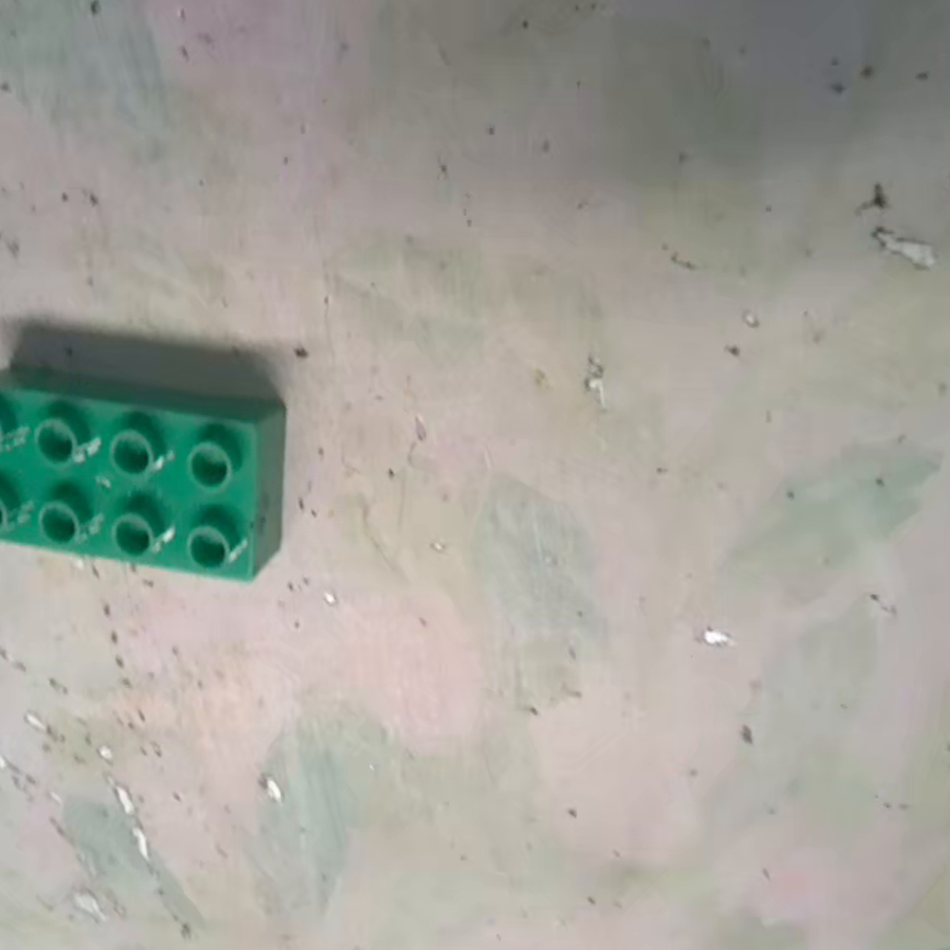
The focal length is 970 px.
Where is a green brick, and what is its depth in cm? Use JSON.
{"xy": [127, 474], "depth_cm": 19.4}
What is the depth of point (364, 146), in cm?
18.9
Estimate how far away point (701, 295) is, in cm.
18.6
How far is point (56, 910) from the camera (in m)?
0.265
